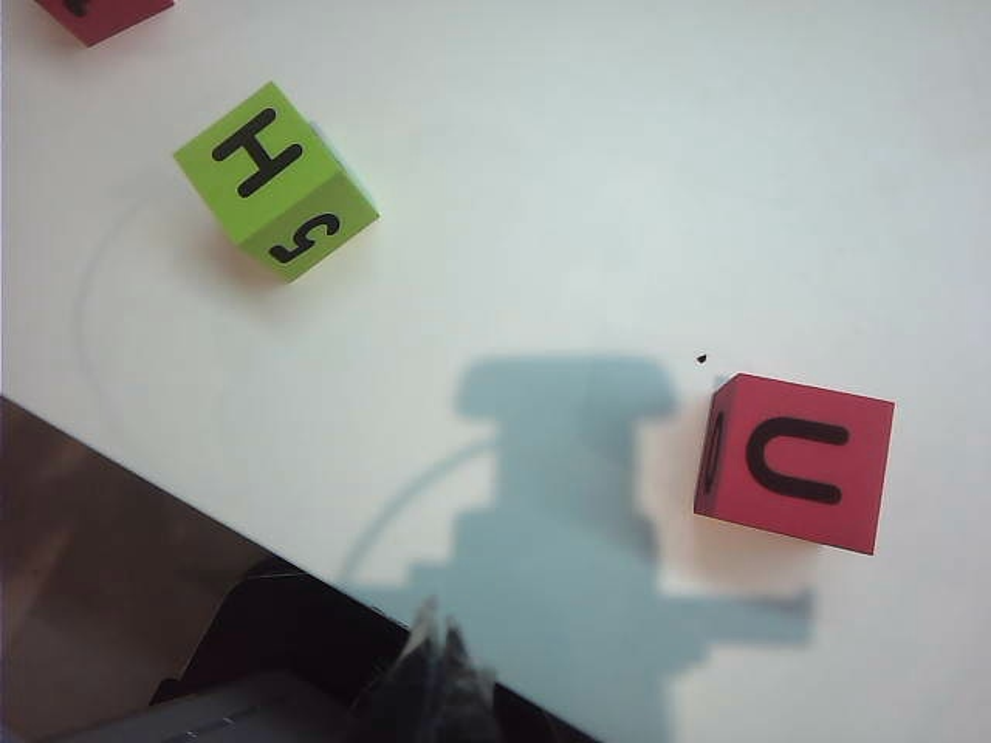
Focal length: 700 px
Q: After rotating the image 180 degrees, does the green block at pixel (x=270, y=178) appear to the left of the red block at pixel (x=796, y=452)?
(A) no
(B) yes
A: A
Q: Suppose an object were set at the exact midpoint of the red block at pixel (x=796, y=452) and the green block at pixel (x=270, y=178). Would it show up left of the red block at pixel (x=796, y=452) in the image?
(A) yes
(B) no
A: A
